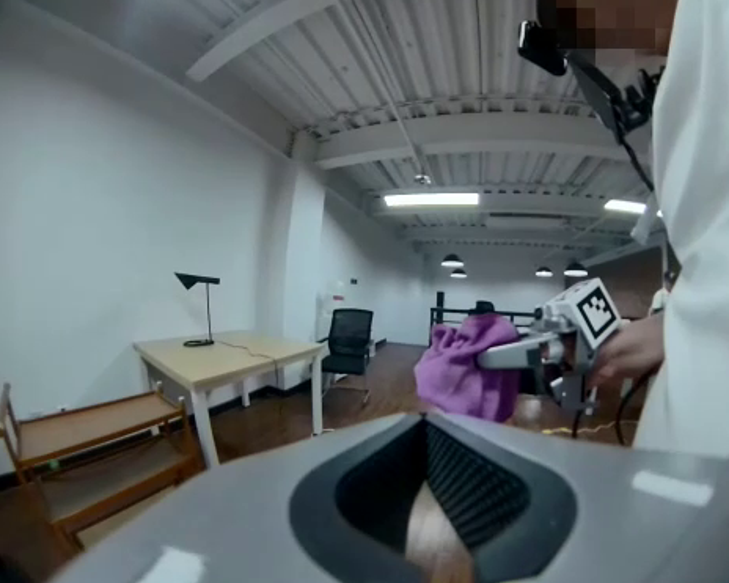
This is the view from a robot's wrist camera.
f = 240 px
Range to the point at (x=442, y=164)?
It's roughly 2.73 metres from the lens.

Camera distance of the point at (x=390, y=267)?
4.93 metres, roughly.

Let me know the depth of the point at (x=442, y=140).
The depth is 1.84 metres.

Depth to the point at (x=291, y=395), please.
Depth: 2.26 metres.

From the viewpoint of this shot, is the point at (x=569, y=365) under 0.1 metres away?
No

